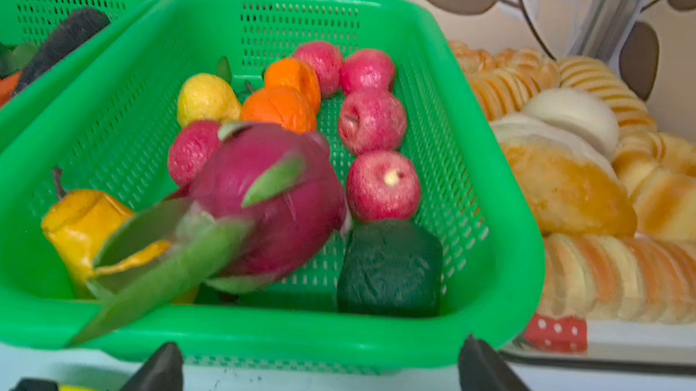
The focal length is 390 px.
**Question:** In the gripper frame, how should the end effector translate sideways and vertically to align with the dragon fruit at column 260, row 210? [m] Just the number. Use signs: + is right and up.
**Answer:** -0.028, -0.025

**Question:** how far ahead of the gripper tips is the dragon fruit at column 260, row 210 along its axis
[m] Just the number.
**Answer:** 0.093

